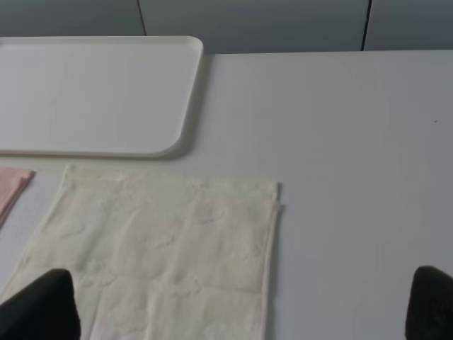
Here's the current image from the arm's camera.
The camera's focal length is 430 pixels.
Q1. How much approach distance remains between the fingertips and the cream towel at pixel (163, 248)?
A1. 26.3 centimetres along the approach axis.

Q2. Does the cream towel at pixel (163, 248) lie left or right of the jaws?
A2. Left!

